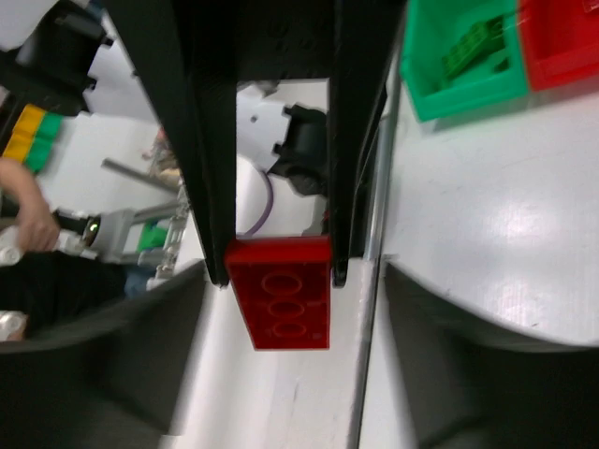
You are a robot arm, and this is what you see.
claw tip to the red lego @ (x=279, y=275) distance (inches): 1.6
